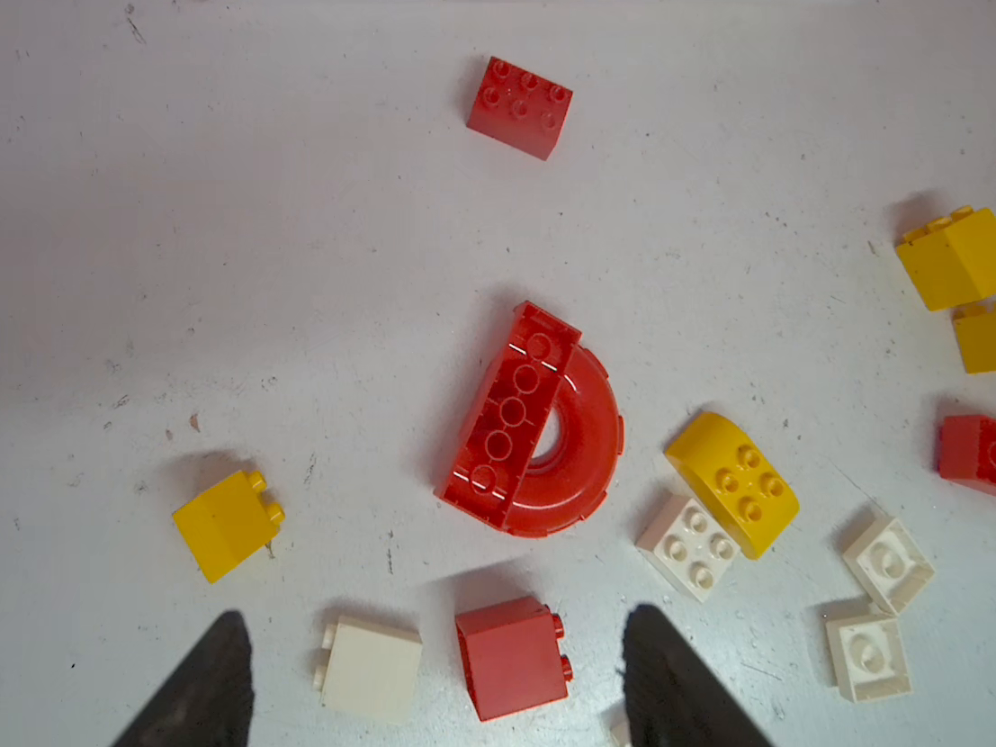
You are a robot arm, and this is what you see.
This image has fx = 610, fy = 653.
- the white lego near (368, 674) depth along approach from fingertips: 10 cm.
- the white lego near (368, 674) left-right relation to gripper: Left.
- Up/down (gripper camera) from the gripper axis to the white lego near (368, 674): Down.
